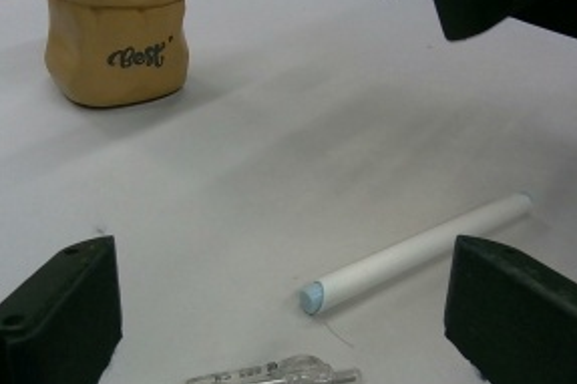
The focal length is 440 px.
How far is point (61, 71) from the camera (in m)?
0.244
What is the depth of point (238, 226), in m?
0.207
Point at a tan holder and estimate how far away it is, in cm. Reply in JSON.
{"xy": [117, 55], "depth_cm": 23.6}
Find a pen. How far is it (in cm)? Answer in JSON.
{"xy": [294, 380], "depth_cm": 14.8}
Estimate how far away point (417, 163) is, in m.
0.259
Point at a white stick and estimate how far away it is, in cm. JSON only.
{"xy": [429, 244], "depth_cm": 20.0}
